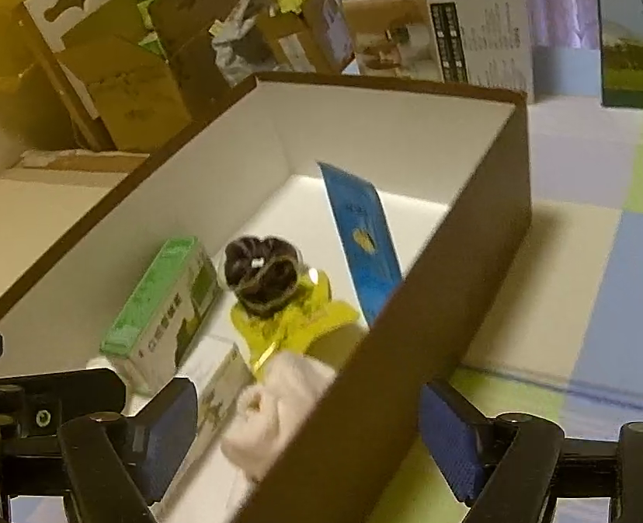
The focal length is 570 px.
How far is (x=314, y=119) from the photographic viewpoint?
1.609 ft

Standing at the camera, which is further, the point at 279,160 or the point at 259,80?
the point at 279,160

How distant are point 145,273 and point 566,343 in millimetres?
302

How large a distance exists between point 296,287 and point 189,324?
0.281 feet

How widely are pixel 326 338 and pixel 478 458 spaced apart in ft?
0.96

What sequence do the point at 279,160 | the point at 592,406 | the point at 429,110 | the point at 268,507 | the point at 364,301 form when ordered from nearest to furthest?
the point at 268,507 → the point at 592,406 → the point at 364,301 → the point at 429,110 → the point at 279,160

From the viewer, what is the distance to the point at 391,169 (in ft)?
1.58

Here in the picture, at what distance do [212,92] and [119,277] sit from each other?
2.955 feet

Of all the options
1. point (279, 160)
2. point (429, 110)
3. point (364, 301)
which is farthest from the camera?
point (279, 160)

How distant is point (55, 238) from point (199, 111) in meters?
0.42

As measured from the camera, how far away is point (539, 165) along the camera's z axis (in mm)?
484

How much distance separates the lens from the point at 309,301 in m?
0.42

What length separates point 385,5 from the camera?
1.708ft

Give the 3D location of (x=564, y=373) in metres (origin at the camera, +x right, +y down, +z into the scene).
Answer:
(0.151, 0.070, 0.337)

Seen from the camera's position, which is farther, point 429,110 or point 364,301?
point 429,110

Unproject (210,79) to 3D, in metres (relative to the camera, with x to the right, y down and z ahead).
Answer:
(-0.242, -0.398, 1.222)

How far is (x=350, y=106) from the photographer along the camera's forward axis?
1.496ft

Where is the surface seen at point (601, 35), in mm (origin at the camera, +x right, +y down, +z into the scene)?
(262, -209, 469)

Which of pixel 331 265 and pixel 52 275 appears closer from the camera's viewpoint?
pixel 52 275

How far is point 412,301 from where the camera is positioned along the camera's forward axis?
280 mm

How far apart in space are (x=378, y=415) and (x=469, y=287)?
108 millimetres

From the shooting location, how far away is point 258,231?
20.29 inches

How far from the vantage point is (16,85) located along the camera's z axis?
1.33 m
